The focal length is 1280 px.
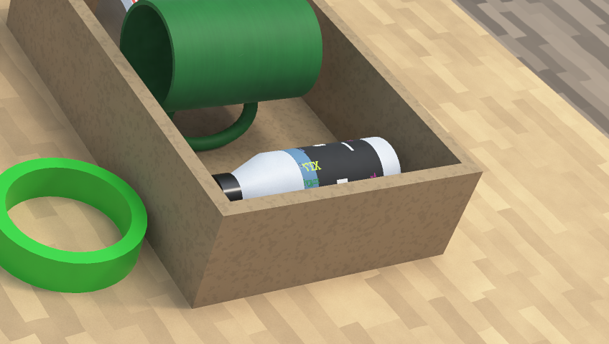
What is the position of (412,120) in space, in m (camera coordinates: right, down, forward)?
(0.074, -0.035, 0.869)

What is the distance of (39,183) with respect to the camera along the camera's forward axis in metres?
0.793

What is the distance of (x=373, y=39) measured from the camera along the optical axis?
1.081 meters

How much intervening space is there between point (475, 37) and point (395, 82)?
0.271m

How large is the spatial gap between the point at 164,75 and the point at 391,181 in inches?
7.11

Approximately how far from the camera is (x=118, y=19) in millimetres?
892

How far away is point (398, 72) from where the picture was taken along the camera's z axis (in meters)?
1.049

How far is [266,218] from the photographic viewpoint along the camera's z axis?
74.3 cm

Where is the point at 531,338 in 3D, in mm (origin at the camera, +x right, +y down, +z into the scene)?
(148, 109, 834)

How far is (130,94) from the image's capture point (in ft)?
2.599

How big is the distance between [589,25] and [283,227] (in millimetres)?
2368

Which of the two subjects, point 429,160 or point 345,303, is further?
point 429,160

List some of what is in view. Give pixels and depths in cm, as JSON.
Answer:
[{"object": "mug", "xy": [222, 55], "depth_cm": 81.3}]

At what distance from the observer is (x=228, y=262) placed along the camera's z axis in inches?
29.56

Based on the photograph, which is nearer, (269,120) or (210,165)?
(210,165)

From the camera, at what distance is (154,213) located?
2.581 ft

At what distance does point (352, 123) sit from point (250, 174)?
13.9cm

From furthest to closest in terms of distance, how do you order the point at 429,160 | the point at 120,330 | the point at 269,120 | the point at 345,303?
the point at 269,120
the point at 429,160
the point at 345,303
the point at 120,330
